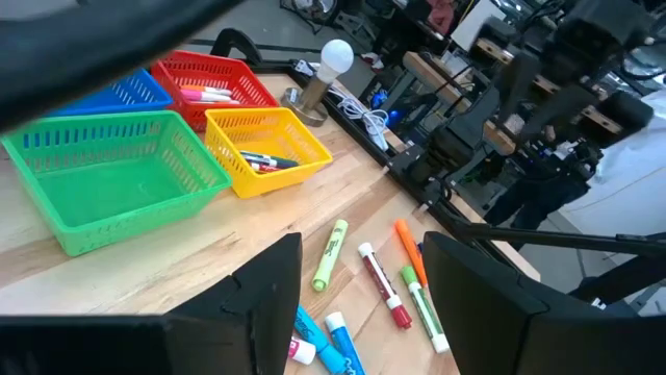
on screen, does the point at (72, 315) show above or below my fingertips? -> below
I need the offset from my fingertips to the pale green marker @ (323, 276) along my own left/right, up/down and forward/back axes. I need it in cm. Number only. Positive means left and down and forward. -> 2, 17, 23
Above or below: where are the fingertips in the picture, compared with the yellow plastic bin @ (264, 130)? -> below
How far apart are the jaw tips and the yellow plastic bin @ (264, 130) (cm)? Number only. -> 43
